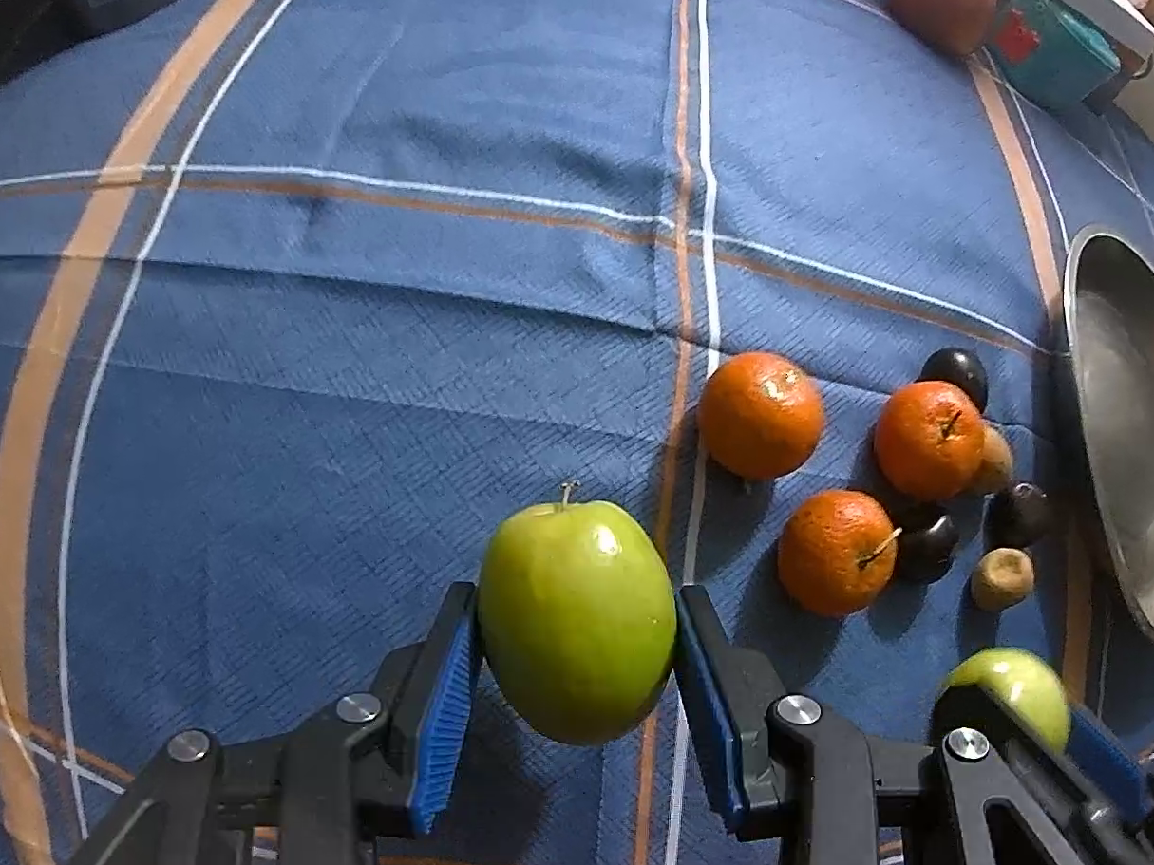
How wide must the gripper open to fit around the green apple at pixel x=573, y=592 in centimetres? Answer in a sentence. From the image, the width of the green apple at pixel x=573, y=592 is estimated at 3.7 centimeters.
Which is nearest the camera out of the blue checked cloth at pixel x=198, y=330 and the green apple at pixel x=573, y=592? Answer in a sentence. Measured from the camera, the closer of the blue checked cloth at pixel x=198, y=330 and the green apple at pixel x=573, y=592 is the green apple.
Can you tell how far the dark round fruit at pixel x=953, y=365 is from the camera in centimetres? Answer in a sentence. The dark round fruit at pixel x=953, y=365 sits 17.6 centimeters from the camera.
